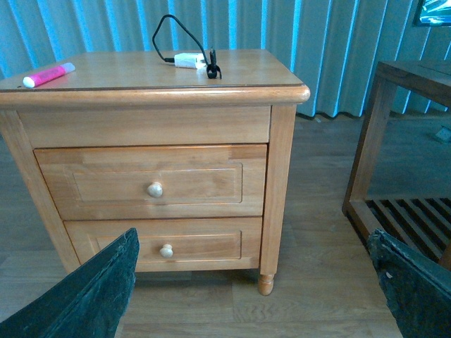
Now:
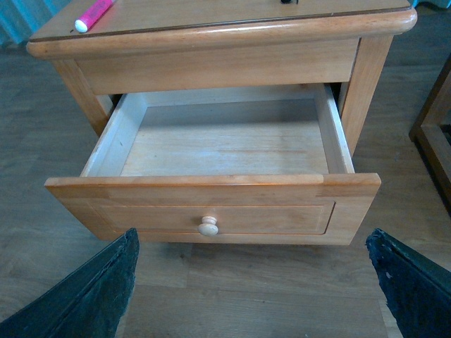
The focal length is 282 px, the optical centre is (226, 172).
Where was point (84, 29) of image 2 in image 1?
[32, 85]
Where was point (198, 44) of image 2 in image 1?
[135, 102]
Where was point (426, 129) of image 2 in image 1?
[354, 203]
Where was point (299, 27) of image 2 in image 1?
[220, 93]
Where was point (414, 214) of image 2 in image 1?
[353, 283]
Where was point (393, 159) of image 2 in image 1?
[330, 232]
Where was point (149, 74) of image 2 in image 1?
[89, 129]
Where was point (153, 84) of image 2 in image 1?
[92, 138]
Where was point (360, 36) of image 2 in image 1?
[270, 104]
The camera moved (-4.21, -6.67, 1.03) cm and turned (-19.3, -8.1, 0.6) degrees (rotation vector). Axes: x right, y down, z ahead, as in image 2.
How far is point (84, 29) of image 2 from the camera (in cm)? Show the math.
Same point in image 1: (32, 85)
Lens distortion: small
Without the rotation = (32, 85) rotated by (19.3, 8.1, -0.6) degrees = (58, -19)
Shift in y = -19 − 29 = -48 px
Pixels from centre = -19 − 172 = -191 px
Depth = (focal length × move down − pixels from centre × move ahead) / shift = (282 × (-6.67) − (-191) × 1.03) / (-48) = (-1880.94 − (-196.73)) / (-48) = -1684.21 / (-48) = 35.1 cm
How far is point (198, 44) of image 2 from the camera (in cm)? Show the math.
Same point in image 1: (135, 102)
Lens distortion: small
Without the rotation = (135, 102) rotated by (19.3, 8.1, -0.6) degrees = (166, -7)
Shift in y = -7 − 44 = -51 px
Pixels from centre = -7 − 172 = -179 px
Depth = (focal length × move down − pixels from centre × move ahead) / shift = (282 × (-6.67) − (-179) × 1.03) / (-51) = (-1880.94 − (-184.37)) / (-51) = -1696.57 / (-51) = 33.3 cm
